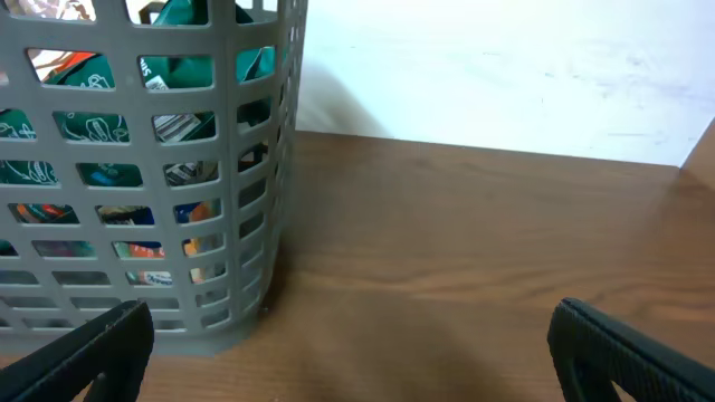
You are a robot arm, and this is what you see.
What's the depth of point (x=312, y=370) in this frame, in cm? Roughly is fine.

26 cm or so.

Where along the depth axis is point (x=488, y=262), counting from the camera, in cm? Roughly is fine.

It's roughly 38 cm from the lens.

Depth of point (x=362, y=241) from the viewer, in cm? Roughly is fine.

Roughly 39 cm from the viewpoint.

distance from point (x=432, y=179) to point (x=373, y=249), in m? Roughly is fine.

Just about 0.18 m.

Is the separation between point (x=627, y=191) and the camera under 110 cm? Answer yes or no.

Yes.

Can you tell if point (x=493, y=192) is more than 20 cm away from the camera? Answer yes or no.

Yes.

